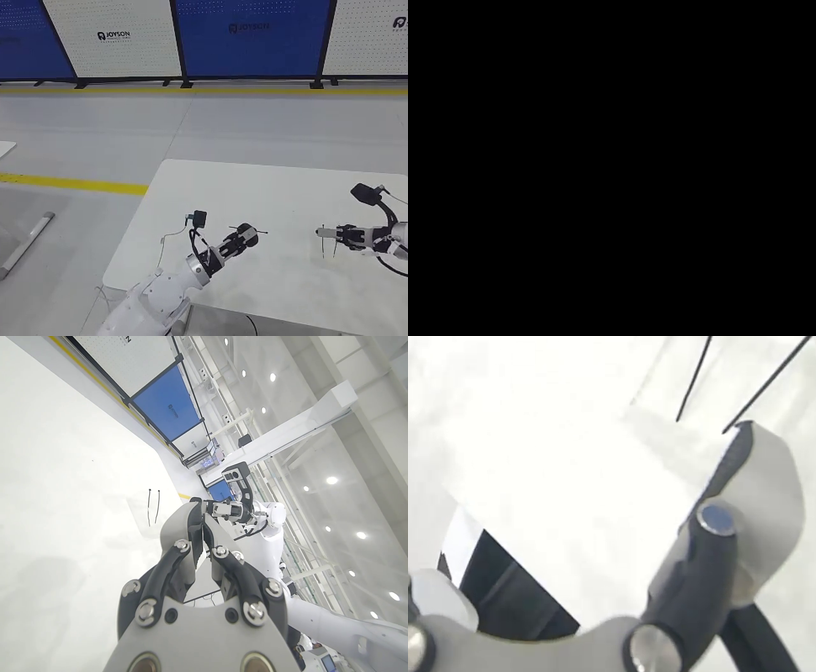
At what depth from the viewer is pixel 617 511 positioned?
0.274 meters

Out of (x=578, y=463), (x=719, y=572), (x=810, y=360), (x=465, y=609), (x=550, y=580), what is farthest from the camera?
(x=465, y=609)

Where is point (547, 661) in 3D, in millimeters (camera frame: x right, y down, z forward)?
(-12, 27, 63)

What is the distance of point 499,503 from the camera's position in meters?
0.327

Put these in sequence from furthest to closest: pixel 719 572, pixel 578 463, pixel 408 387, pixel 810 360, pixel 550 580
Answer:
1. pixel 408 387
2. pixel 550 580
3. pixel 578 463
4. pixel 810 360
5. pixel 719 572

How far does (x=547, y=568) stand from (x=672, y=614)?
0.254 metres

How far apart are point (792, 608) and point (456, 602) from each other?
44.8cm

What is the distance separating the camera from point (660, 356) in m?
0.232

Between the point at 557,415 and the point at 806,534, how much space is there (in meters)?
0.185

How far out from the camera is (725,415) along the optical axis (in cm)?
22.7

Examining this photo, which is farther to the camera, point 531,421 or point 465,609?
point 465,609

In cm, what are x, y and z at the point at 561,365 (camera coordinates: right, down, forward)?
(-4.1, -11.9, 26.5)

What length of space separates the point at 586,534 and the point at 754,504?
0.684 feet

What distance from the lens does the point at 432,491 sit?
56.29 inches

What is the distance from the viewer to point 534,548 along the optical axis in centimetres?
31.9

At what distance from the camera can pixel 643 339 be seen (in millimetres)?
233

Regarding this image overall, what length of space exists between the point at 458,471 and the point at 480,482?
0.037 m

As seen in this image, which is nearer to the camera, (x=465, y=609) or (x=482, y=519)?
(x=482, y=519)

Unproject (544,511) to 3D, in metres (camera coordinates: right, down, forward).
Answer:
(-0.062, 0.005, 0.305)

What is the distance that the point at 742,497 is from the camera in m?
0.092

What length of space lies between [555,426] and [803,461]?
0.173m

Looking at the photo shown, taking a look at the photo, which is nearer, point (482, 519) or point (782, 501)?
point (782, 501)

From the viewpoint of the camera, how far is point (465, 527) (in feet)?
2.512
